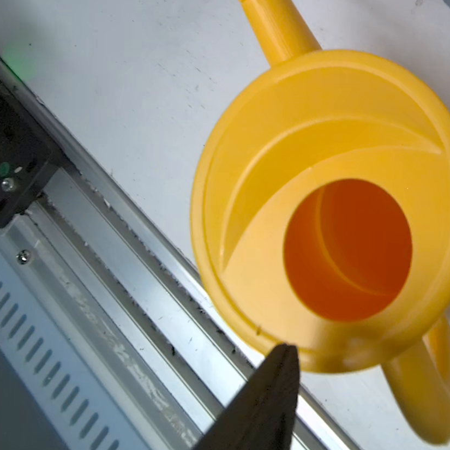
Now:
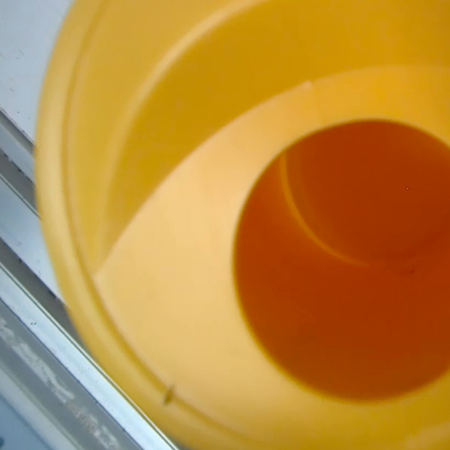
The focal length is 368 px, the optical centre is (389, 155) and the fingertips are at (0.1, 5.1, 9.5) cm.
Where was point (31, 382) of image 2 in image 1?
[138, 394]
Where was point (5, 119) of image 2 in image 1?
[129, 200]
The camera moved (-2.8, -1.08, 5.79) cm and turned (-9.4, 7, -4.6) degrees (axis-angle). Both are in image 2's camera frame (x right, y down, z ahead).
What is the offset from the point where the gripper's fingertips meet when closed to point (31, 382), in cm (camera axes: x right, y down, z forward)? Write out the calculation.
In image 1: (138, 394)
Lens distortion: small
Corrected for the turn = (138, 394) rotated by (9.4, -7, 4.6) degrees = (75, 312)
Parallax in y = 312 - 382 = -70 px
Pixels from centre = 312 - 155 = 157 px
Depth = (focal length · move down - pixels from centre · move ahead) / parallax = (368 · (-1.08) - 157 · 5.79) / (-70) = (-397.44 - 909.03) / (-70) = -1306.47 / (-70) = 18.7 cm
Right of the camera ≈ -18.3 cm
Down from the camera ≈ 10.8 cm
Offset = (right, down, depth) - fingertips = (-18.3, 10.8, 18.7) - (0.1, 5.1, 9.5) = (-18.4, 5.7, 9.2) cm
Between the fingers? no
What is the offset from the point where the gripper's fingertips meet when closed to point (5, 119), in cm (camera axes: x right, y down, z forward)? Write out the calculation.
In image 1: (129, 200)
Lens distortion: small
Corrected for the turn = (129, 200) rotated by (9.4, -7, 4.6) degrees = (55, 116)
Parallax in x = 55 - 5 = 50 px
Pixels from centre = 55 - 389 = -334 px
Depth = (focal length · move right - pixels from centre · move ahead) / parallax = (368 · (-2.8) - (-334) · 5.79) / 50 = (-1030.4 - (-1933.86)) / 50 = 903.46 / 50 = 18.1 cm
Right of the camera ≈ -19.0 cm
Down from the camera ≈ -1.6 cm
Offset = (right, down, depth) - fingertips = (-19.0, -1.6, 18.1) - (0.1, 5.1, 9.5) = (-19.1, -6.7, 8.6) cm
Between the fingers? no
